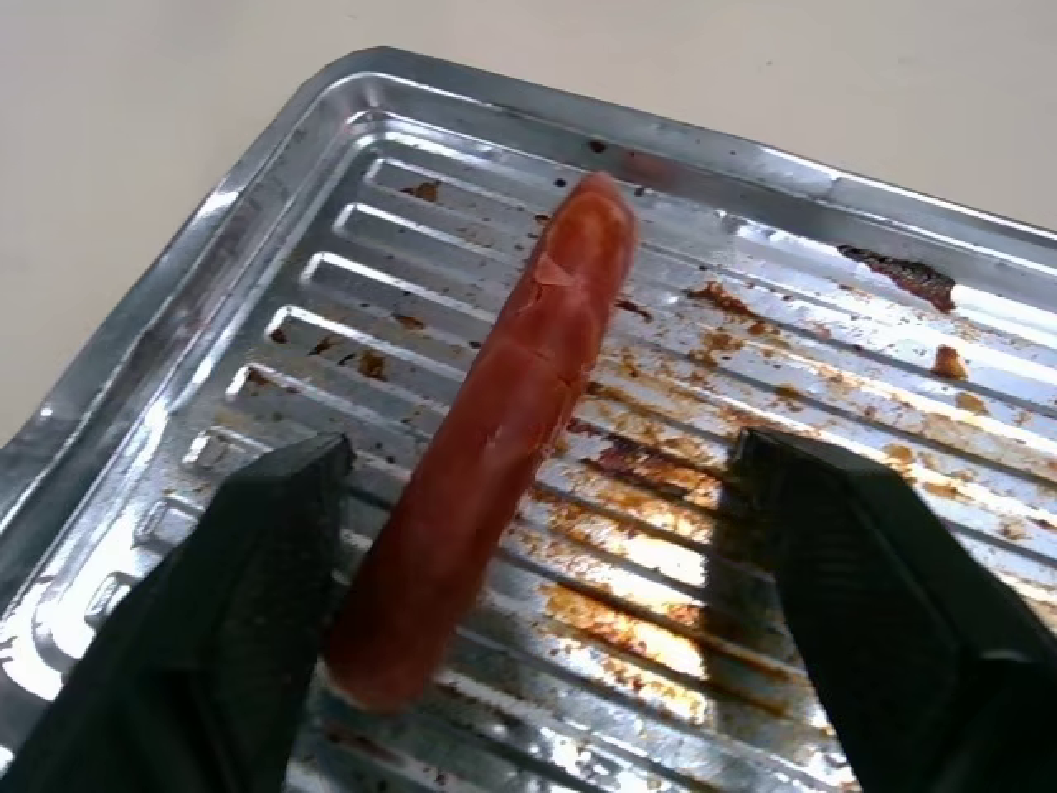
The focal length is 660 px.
Query: I'm curious how long the small dark red sausage located at <497, 436> is.
1. 15.2 cm 2. 24.2 cm 3. 9.5 cm
Result: 3
Query: camera to the small dark red sausage located at <497, 436> distance pls
1. 9.5 cm 2. 4.6 cm
Result: 1
Query: Teleop here, how wide is the small dark red sausage located at <497, 436> so I can set the jaws?
1. 1.7 cm 2. 2.8 cm 3. 4.7 cm
Result: 1
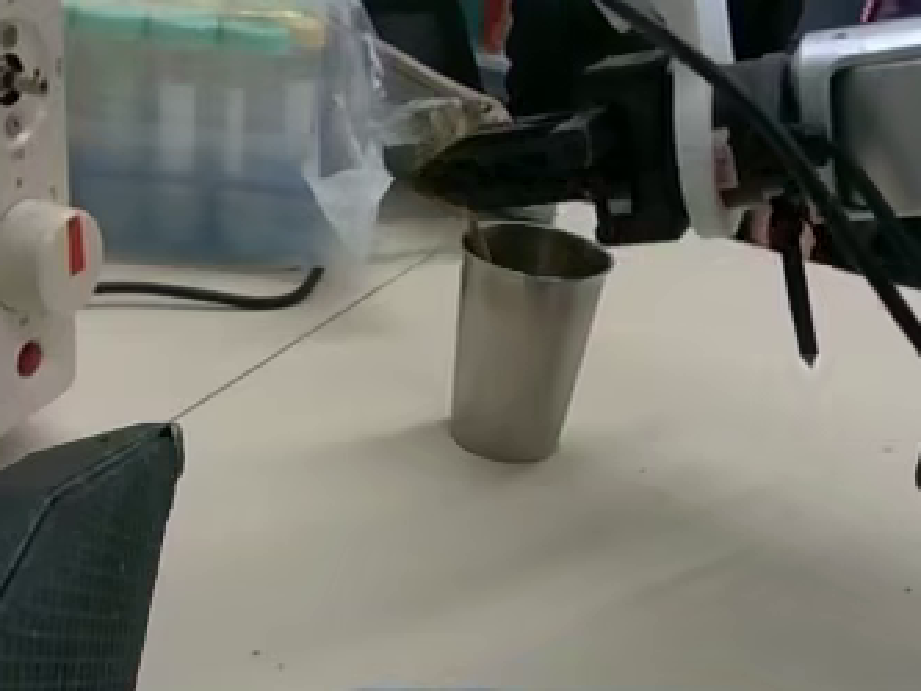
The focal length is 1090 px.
Query: I'm curious how long the small plain grey metal cup located at <521, 341> is.
1. 18.5 cm 2. 9.6 cm 3. 5.0 cm 4. 2.6 cm
Result: 2
Query: camera to the small plain grey metal cup located at <521, 341> distance pls
1. 68.4 cm 2. 24.9 cm 3. 41.3 cm 4. 113.3 cm
Result: 3
Query: Teleop here, how wide is the small plain grey metal cup located at <521, 341> so I can set the jaws?
1. 8.5 cm 2. 14.2 cm 3. 5.1 cm 4. 23.8 cm
Result: 3
